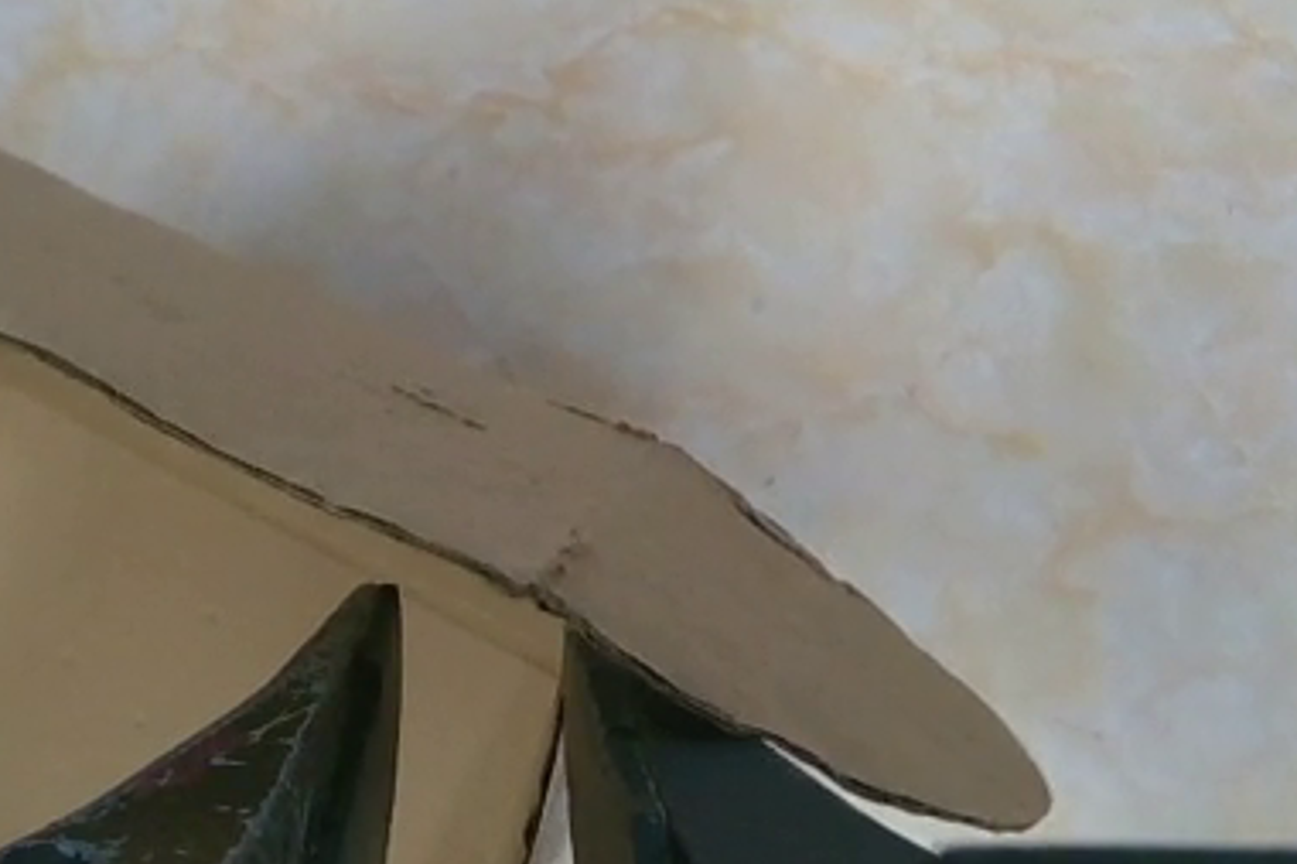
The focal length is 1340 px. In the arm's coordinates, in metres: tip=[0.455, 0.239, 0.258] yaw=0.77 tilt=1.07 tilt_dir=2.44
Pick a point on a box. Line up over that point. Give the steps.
Box: at (18, 469)
Spot straight below the gripper: (621, 675)
Error right in the picture ≈ -0.183 m
Error up in the picture ≈ 0.062 m
Picture right, in the arm's axes = (cos(yaw), sin(yaw)) = (cos(0.77), sin(0.77)) = (0.718, 0.696)
Picture up, in the arm's axes = (-sin(yaw), cos(yaw)) = (-0.696, 0.718)
Move = error right * picture right + error up * picture up = -0.183 * (0.718, 0.696) + 0.062 * (-0.696, 0.718) = (-0.175, -0.083) m
Goal = tip + move = (0.455, 0.239) + (-0.175, -0.083) = (0.280, 0.156) m
Distance to move = sqrt((-0.175)^2 + (-0.083)^2) = 0.194 m
Lined up before the move (within 0.02 m)? 0.194 >= 0.02, so no
